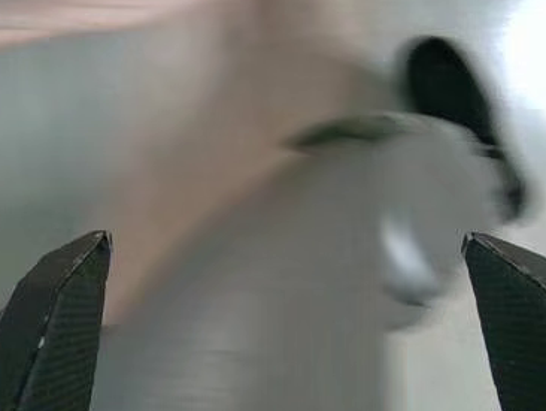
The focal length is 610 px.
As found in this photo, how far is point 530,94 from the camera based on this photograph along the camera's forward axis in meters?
0.56

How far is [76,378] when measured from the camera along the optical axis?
88 millimetres

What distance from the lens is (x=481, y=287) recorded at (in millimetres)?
111

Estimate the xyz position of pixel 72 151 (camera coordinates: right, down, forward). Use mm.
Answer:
(-255, -68, 753)

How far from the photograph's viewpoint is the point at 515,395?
0.316 ft

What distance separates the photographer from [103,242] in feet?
0.36

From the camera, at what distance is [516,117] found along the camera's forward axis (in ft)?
1.88

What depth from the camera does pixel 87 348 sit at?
0.09 meters

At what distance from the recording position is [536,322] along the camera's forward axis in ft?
0.30

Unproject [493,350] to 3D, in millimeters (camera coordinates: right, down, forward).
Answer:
(37, 24, 106)

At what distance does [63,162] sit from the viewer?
29.82 inches

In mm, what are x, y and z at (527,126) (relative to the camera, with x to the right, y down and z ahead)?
(237, -74, 573)
